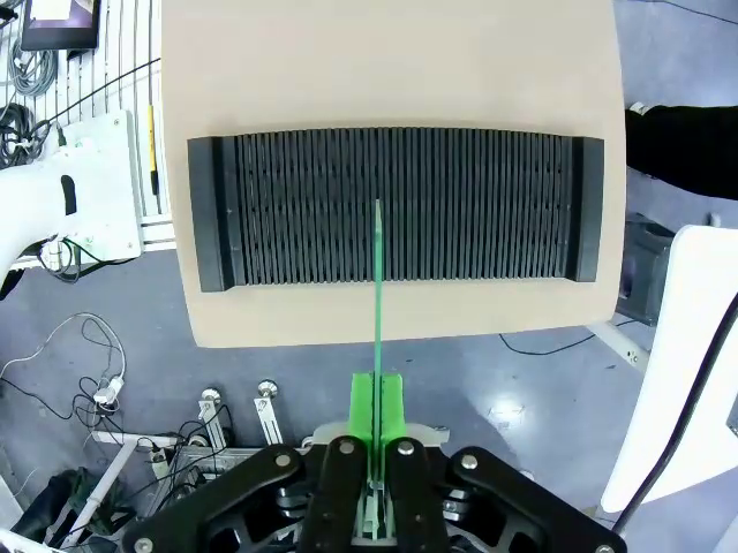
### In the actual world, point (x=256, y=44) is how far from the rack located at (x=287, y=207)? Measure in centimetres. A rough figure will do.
It's about 21 centimetres.

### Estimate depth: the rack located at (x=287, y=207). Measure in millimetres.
Looks like 463 millimetres.

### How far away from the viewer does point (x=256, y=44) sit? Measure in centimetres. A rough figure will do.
Roughly 42 centimetres.

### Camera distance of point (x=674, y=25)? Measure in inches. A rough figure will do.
44 inches.

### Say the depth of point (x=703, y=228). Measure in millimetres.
The camera is 507 millimetres from point (x=703, y=228).

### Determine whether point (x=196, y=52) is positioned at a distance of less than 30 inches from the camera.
Yep

